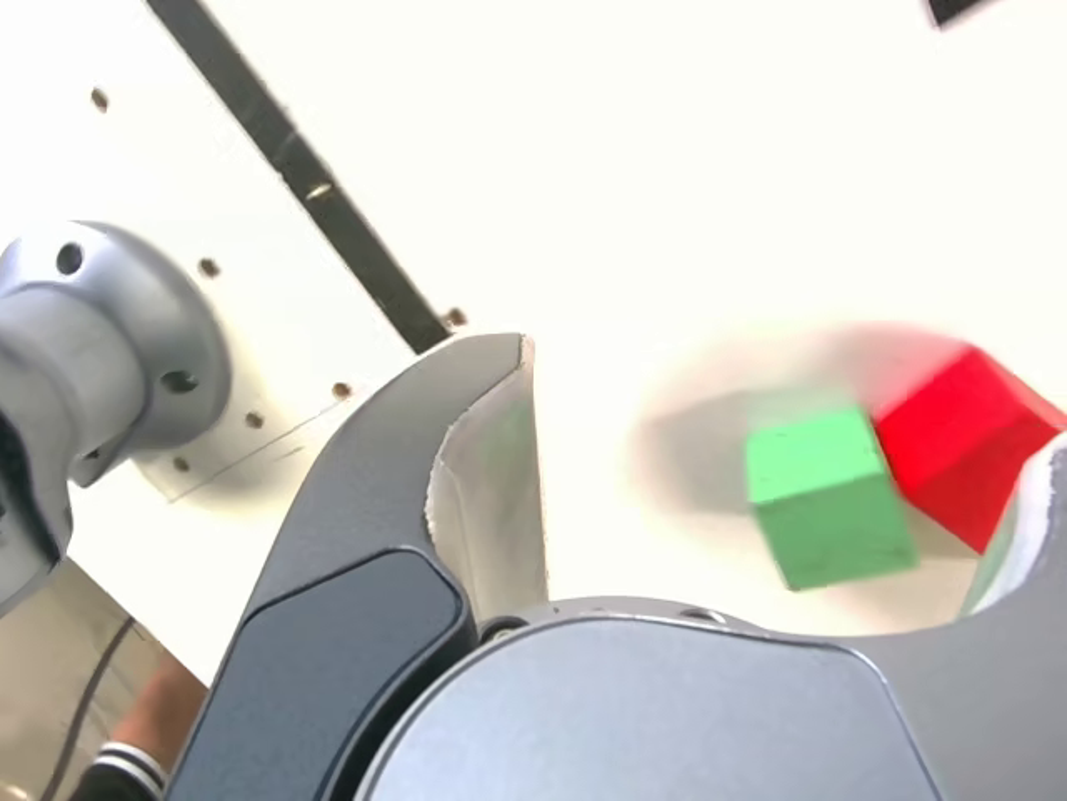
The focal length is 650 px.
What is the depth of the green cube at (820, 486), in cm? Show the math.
True size ≈ 5.4 cm
Opposite edges: (799, 420), (850, 578)
Size in pixels = √((850 − 799)² + (578 − 420)²) = 166 px
Depth = focal length × true size / size in pixels = 650 × 5.4 / 166 = 21.1 cm
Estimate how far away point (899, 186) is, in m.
0.185
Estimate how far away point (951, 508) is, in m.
0.197
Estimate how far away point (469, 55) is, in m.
0.196
